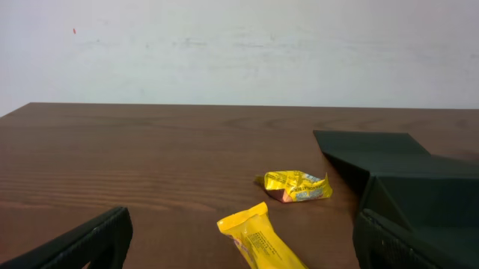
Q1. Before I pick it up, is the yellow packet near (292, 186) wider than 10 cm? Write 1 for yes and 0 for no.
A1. 0

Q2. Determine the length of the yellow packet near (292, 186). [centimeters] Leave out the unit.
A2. 9.1

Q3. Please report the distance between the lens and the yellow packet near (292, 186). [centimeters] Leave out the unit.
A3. 33.1

